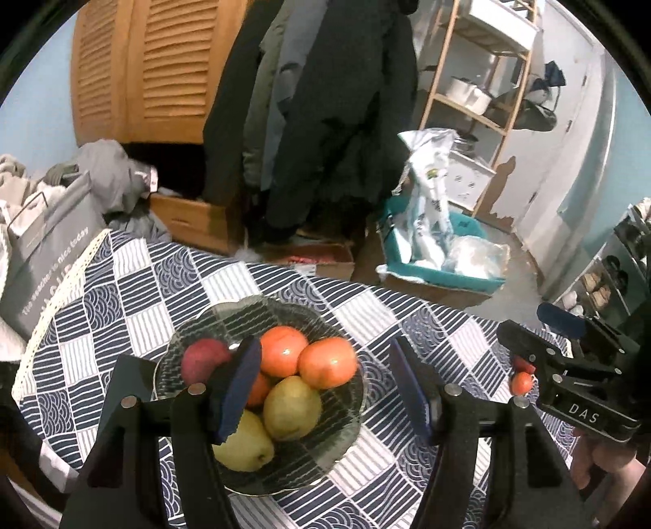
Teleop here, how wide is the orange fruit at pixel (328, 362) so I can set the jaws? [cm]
6.3 cm
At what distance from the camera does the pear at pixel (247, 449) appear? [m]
0.187 m
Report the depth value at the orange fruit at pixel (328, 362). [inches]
9.7 in
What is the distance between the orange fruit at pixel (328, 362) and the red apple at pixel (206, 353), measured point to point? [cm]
13.3 cm
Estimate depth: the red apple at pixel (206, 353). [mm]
242 mm
